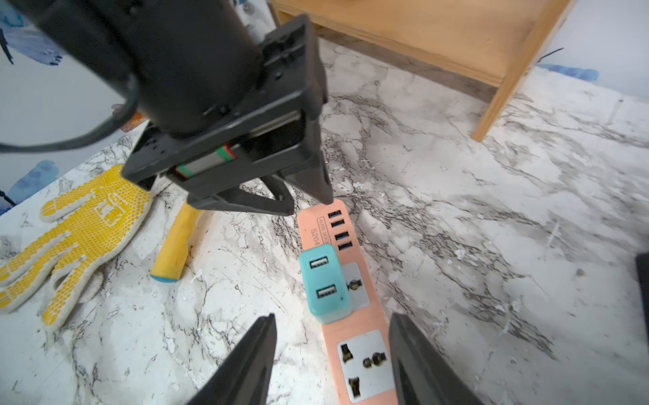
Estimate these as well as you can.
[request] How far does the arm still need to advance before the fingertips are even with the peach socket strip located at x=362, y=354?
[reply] About 3.8 centimetres
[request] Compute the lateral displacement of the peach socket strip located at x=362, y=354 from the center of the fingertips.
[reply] Right by 2.5 centimetres
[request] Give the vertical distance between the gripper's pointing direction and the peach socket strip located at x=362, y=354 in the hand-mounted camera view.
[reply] Down by 7.7 centimetres
